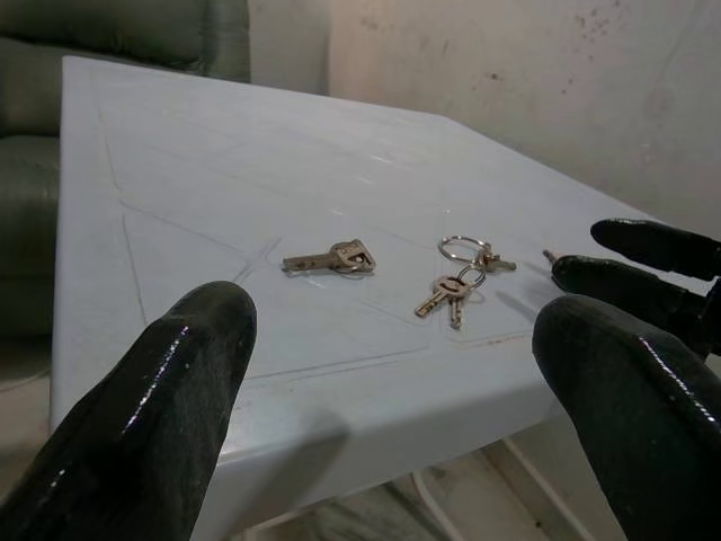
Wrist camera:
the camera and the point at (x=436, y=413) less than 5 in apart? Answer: No
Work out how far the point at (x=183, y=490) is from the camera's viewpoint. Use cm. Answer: 6.9 cm
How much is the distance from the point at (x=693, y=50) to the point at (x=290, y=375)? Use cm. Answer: 97.9 cm
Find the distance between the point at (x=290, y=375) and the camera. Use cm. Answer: 19.3 cm
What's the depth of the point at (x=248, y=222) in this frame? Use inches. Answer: 12.6 in
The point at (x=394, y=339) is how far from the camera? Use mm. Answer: 235 mm
